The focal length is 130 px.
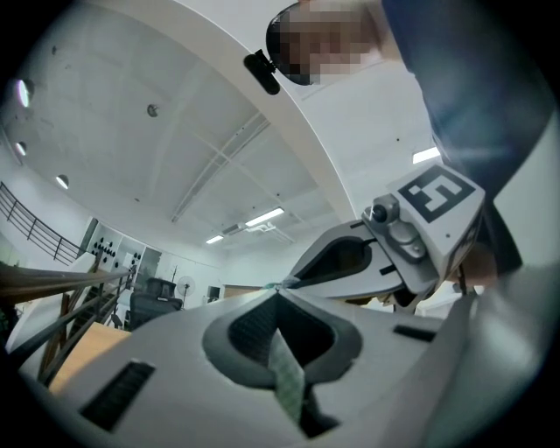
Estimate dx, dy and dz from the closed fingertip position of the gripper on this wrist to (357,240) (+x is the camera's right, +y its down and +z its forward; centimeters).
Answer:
(7.9, -3.6, 2.2)

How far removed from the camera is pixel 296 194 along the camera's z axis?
123.06 inches

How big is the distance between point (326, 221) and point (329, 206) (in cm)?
68.0

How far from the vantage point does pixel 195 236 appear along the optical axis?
4.919 m

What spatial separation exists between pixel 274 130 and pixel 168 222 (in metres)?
4.998

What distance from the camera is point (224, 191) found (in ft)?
10.324

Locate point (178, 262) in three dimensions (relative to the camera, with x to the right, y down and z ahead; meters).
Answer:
(-3.749, 1.455, 4.149)

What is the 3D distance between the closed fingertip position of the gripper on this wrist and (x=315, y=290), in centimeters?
2.8

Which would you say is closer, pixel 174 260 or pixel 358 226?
pixel 358 226

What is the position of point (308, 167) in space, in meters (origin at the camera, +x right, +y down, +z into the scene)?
(0.259, -0.487, 1.065)

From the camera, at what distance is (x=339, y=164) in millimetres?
2362

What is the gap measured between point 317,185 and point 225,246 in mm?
4681

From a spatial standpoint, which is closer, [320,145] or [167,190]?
[320,145]

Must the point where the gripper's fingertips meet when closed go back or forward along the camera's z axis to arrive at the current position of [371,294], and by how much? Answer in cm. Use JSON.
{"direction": "back", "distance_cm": 2.3}

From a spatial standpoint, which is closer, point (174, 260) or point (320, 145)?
point (320, 145)

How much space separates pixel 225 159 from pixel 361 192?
322.2cm

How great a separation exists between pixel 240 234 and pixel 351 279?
4.861 m

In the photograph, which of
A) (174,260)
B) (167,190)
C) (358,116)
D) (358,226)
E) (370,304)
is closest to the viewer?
(358,226)

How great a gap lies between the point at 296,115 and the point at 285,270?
12.191 feet

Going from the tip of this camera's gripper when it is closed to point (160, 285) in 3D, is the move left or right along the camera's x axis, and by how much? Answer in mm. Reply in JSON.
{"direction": "left", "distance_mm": 1001}

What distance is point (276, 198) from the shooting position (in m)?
2.915

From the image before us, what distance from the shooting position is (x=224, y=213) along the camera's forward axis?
3.994 m

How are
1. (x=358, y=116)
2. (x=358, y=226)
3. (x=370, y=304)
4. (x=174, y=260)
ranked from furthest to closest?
(x=174, y=260) → (x=370, y=304) → (x=358, y=116) → (x=358, y=226)

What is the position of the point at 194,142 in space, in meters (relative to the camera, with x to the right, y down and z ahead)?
(-1.605, -1.582, 2.048)

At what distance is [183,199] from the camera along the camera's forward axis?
3202 millimetres

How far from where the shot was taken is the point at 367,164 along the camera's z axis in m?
2.276

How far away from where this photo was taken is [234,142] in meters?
2.095
